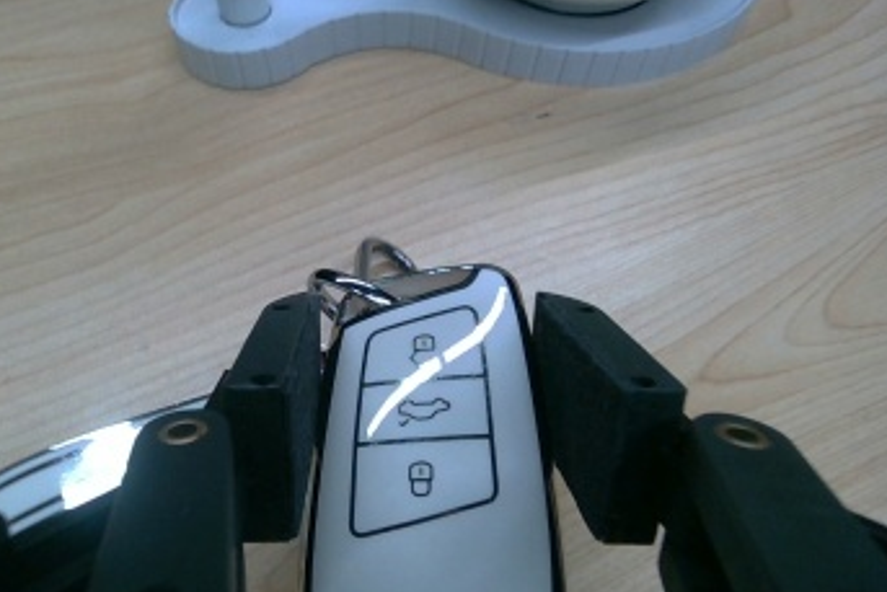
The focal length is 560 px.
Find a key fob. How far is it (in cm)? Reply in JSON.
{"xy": [435, 533], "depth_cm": 7.4}
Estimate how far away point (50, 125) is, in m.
0.205
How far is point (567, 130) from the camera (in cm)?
20.4
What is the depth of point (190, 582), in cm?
4.8
